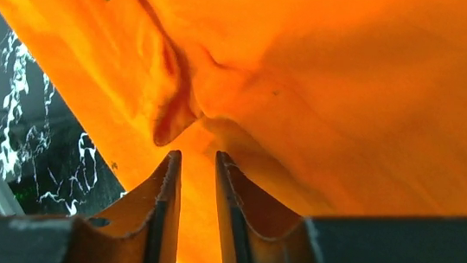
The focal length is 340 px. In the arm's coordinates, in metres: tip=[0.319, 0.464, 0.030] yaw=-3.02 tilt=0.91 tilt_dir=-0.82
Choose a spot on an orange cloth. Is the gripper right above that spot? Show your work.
Orange cloth: pixel (293, 38)
Going straight down, the gripper lands at: (216, 151)
Offset right in the image ≈ 0.040 m
Offset up in the image ≈ 0.050 m
Image right, in the arm's axes = (cos(yaw), sin(yaw)) = (cos(-3.02), sin(-3.02)) = (-0.993, -0.121)
Image up, in the arm's axes = (-sin(yaw), cos(yaw)) = (0.121, -0.993)
Move = offset right × image right + offset up × image up = 0.040 × (-0.993, -0.121) + 0.050 × (0.121, -0.993) = (-0.034, -0.054) m
Target = tip + move = (0.319, 0.464) + (-0.034, -0.054) = (0.285, 0.410) m
Distance to move = √((-0.034)² + (-0.054)²) = 0.064 m
Lined up (within 0.02 m)? 0.064 ≥ 0.02, so no
